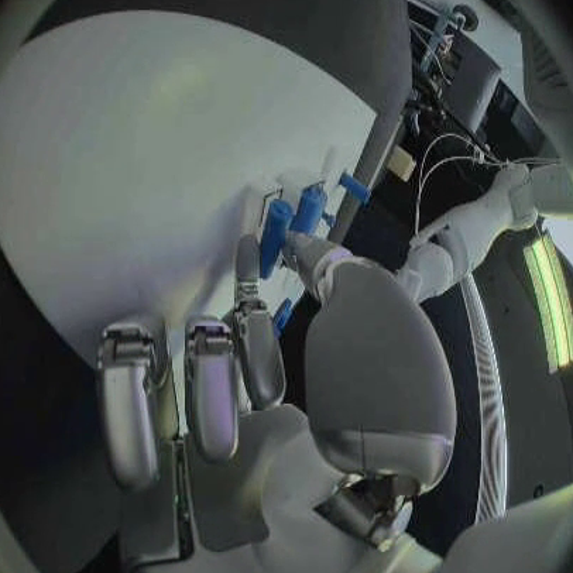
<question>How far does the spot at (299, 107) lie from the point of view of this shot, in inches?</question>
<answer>4.0</answer>
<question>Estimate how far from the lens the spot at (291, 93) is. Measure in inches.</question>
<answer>3.5</answer>
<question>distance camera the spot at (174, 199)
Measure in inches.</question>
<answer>2.7</answer>
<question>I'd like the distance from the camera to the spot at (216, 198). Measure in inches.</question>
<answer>3.5</answer>
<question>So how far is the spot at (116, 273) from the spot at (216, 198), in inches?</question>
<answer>2.2</answer>
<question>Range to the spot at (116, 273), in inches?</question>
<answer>2.3</answer>
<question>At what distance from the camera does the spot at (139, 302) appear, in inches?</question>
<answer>2.9</answer>
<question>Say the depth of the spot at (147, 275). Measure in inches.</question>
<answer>2.9</answer>
